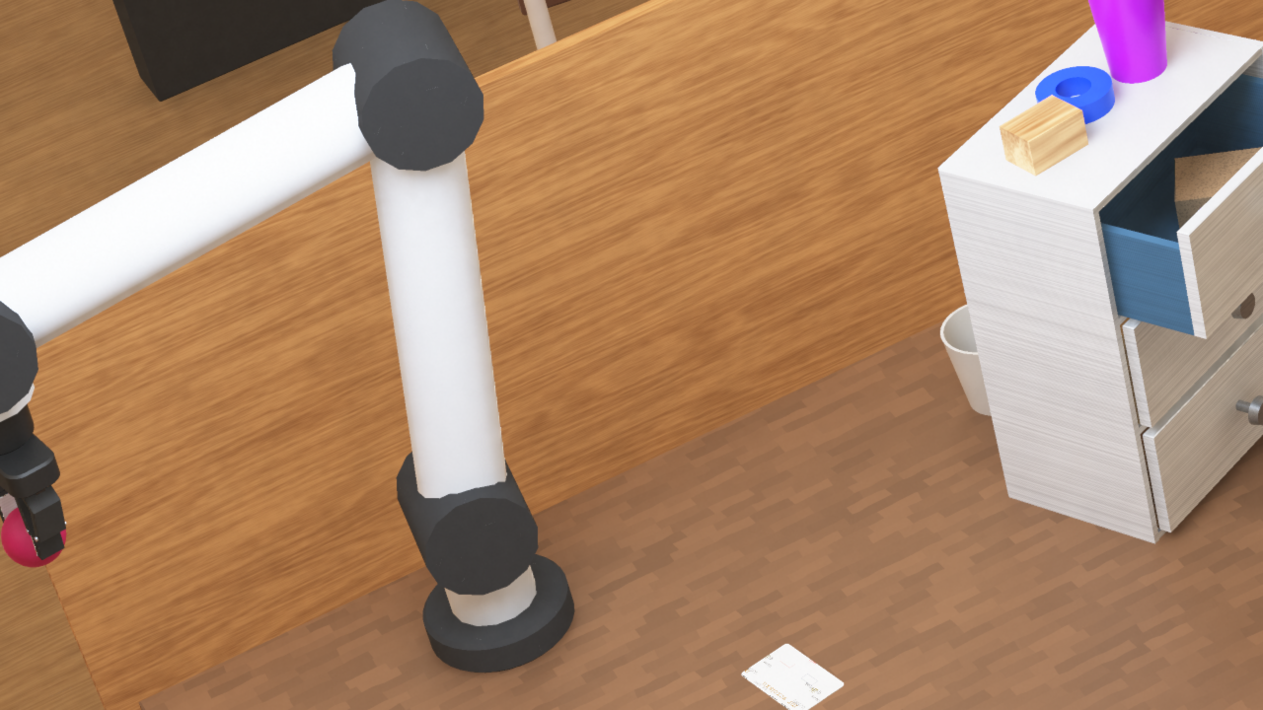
What's the 3D distance the card near (792, 678) to the block near (1044, 135)? -> About 1.8 ft
Estimate depth: the block near (1044, 135). -> About 10.3 ft
In terms of distance from the camera, by what margin does the surface at (784, 154) exceed the card near (792, 678)? -> About 1.8 ft
If I'm looking through this camera, how far away is the surface at (1227, 670)? -> About 10.3 ft
Give the depth of the surface at (499, 652) relative to the camera. -> About 11.0 ft
The surface at (1181, 444) is less than 5 ft from camera, true? -> No
Work out how far the surface at (890, 501) is from the camera's viewpoint. -> About 11.3 ft
Depth estimate for the surface at (1095, 103), please. -> About 10.5 ft
